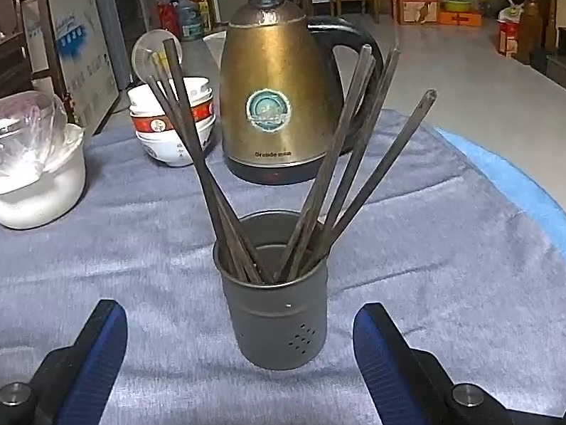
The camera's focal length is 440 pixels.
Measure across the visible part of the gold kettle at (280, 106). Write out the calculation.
Physical size: about 22.2 cm
Edge pixels: (249, 181), (318, 17)
Apparent size = sqrt((318 - 249)^2 + (181 - 17)^2) = 178 px
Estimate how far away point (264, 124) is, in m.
0.51
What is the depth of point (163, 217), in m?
0.53
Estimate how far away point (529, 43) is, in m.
2.54
